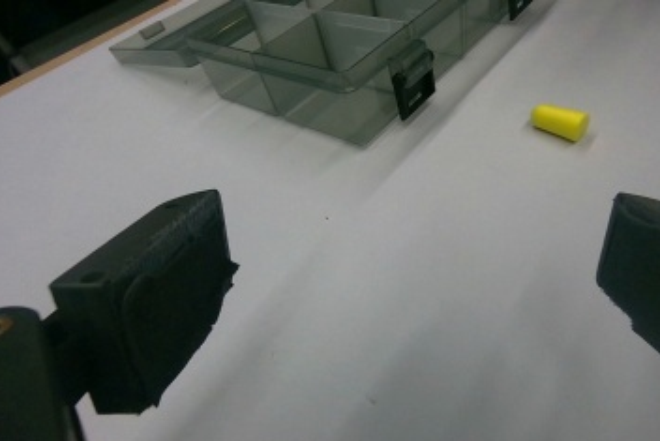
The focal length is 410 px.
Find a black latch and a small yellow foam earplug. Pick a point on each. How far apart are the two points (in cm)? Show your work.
Black latch: pixel (411, 79), depth ~ 19.3 cm
Small yellow foam earplug: pixel (561, 121), depth ~ 17.8 cm
Gap across the image ~ 6.9 cm
Depth gap = 19.3 - 17.8 = 1.5 cm
Straight-line distance = sqrt(gap across the image**2 + depth gap**2) = sqrt(6.9**2 + 1.5**2) = 7.1 cm
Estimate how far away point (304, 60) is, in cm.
22.8
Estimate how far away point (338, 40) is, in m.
0.225
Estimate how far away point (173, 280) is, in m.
0.073
